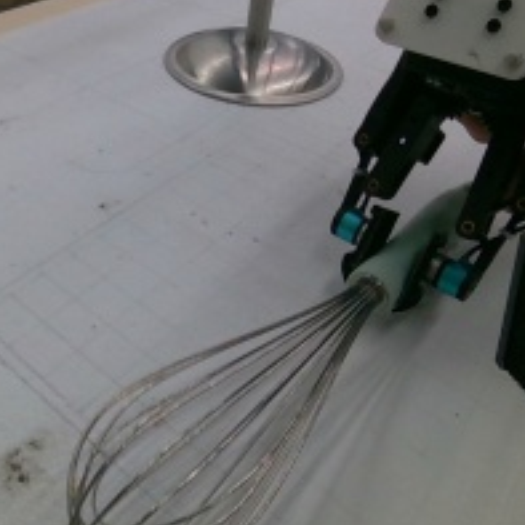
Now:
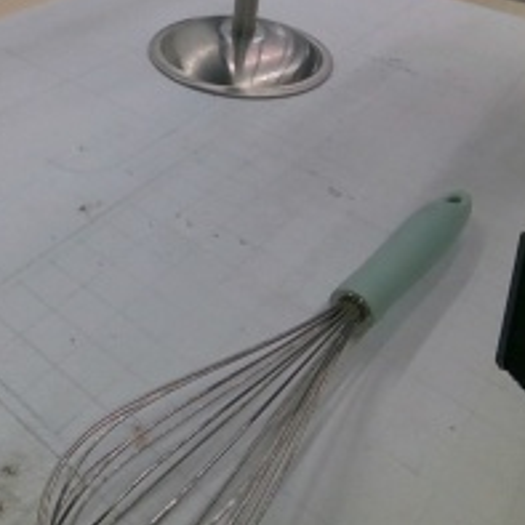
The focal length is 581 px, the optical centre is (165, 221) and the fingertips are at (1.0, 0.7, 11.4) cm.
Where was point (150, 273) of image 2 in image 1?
[167, 266]
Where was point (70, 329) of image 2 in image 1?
[92, 316]
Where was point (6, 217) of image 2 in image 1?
[30, 213]
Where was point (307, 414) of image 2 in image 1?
[322, 394]
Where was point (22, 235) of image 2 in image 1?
[45, 230]
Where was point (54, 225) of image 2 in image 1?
[76, 221]
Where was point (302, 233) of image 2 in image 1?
[313, 231]
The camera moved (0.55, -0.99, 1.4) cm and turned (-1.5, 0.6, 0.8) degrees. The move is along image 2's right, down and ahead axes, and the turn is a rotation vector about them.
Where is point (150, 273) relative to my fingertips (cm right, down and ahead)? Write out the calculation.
Match in image 1: (167, 266)
Lens distortion: small
With the camera's turn undone = (167, 266) rotated by (1.5, -0.6, -0.8) degrees = (161, 251)
Disparity in y = 251 - 273 = -22 px
Pixels from centre = 251 - 221 = 30 px
Depth = (focal length * move down - pixels from centre * move ahead) / disparity = (581 * (-0.99) - 30 * 1.4) / (-22) = (-575.19 - 42) / (-22) = -617.19 / (-22) = 28.1 cm
Right of the camera = (x - centre x) * depth / focal length = (150 - 165) * 28.1 / 581 = -0.7 cm
Down from the camera = (y - centre y) * depth / focal length = (273 - 221) * 28.1 / 581 = 2.5 cm
Offset = (right, down, depth) - fingertips = (-0.7, 2.5, 28.1) - (1.0, 0.7, 11.4) = (-1.7, 1.8, 16.7) cm
If I closed now, would that point be between the fingertips? no
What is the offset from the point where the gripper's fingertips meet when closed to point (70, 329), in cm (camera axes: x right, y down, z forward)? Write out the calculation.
Match in image 1: (92, 316)
Lens distortion: small
With the camera's turn undone = (92, 316) rotated by (1.5, -0.6, -0.8) degrees = (87, 302)
Disparity in y = 302 - 329 = -27 px
Pixels from centre = 302 - 221 = 81 px
Depth = (focal length * move down - pixels from centre * move ahead) / disparity = (581 * (-0.99) - 81 * 1.4) / (-27) = (-575.19 - 113.4) / (-27) = -688.59 / (-27) = 25.5 cm
Right of the camera = (x - centre x) * depth / focal length = (70 - 165) * 25.5 / 581 = -4.2 cm
Down from the camera = (y - centre y) * depth / focal length = (329 - 221) * 25.5 / 581 = 4.7 cm
Offset = (right, down, depth) - fingertips = (-4.2, 4.7, 25.5) - (1.0, 0.7, 11.4) = (-5.2, 4.0, 14.1) cm
If I closed now, would that point be between the fingertips? no
